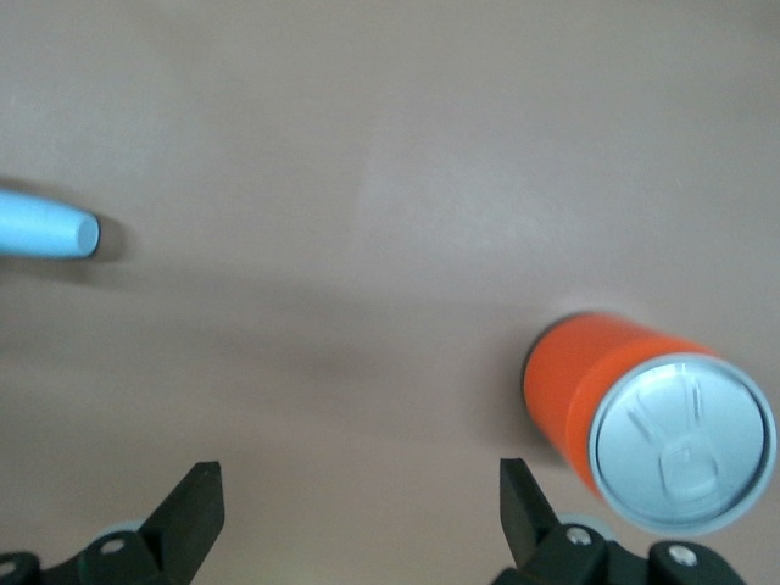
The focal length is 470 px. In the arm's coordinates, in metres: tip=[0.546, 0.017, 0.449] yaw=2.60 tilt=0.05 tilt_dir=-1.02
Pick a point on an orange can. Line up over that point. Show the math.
Orange can: pixel (662, 425)
Going straight down, the gripper lands at: (398, 308)
Offset right in the picture ~ 0.241 m
Offset up in the picture ~ -0.084 m
Picture right, in the arm's axes = (cos(yaw), sin(yaw)) = (cos(2.60), sin(2.60)) = (-0.857, 0.516)
Picture up, in the arm's axes = (-sin(yaw), cos(yaw)) = (-0.516, -0.857)
Move = offset right * picture right + offset up * picture up = 0.241 * (-0.857, 0.516) + (-0.084) * (-0.516, -0.857) = (-0.163, 0.196) m
Goal = tip + move = (0.546, 0.017) + (-0.163, 0.196) = (0.383, 0.213) m
Length of the move = sqrt((-0.163)**2 + 0.196**2) = 0.255 m
Lined up before the move (within 0.02 m)? 0.255 >= 0.02, so no
